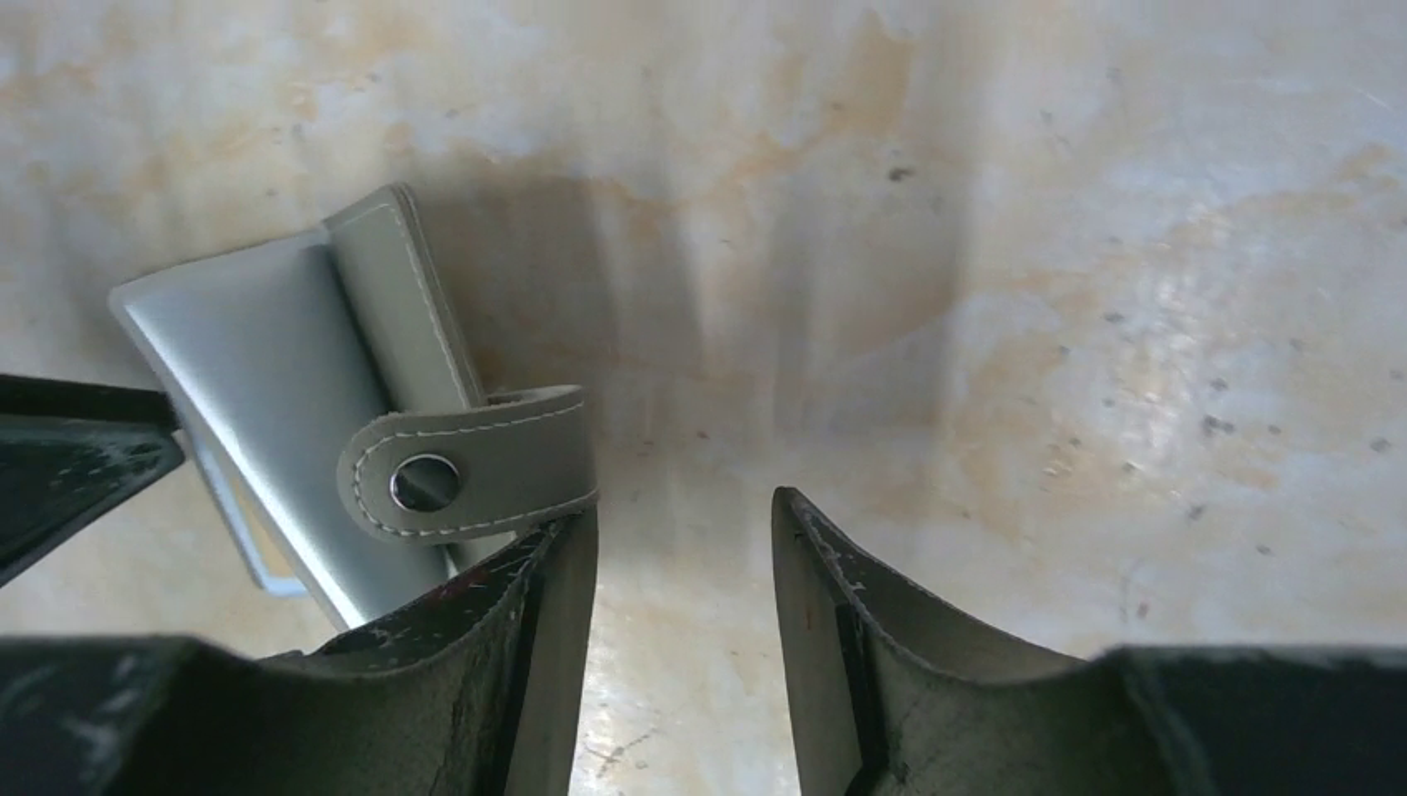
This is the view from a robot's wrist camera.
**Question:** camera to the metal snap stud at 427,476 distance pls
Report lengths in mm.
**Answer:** 106 mm

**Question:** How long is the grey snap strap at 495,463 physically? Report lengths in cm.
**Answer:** 3.8 cm

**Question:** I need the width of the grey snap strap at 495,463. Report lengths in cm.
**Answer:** 2.0 cm

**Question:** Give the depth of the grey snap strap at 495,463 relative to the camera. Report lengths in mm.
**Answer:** 112 mm

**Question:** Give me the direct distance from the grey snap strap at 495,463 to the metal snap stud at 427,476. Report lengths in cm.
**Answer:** 1.0 cm

